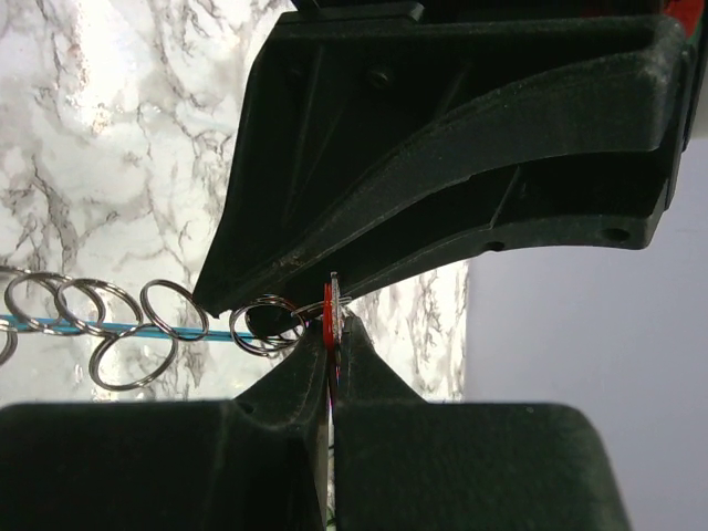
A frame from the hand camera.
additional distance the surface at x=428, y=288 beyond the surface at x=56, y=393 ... 33.0 cm
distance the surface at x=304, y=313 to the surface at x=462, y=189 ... 6.1 cm
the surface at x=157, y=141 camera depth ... 45.0 cm
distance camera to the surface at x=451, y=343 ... 78.2 cm
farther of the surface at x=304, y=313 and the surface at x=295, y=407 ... The surface at x=304, y=313
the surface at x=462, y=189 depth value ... 12.4 cm
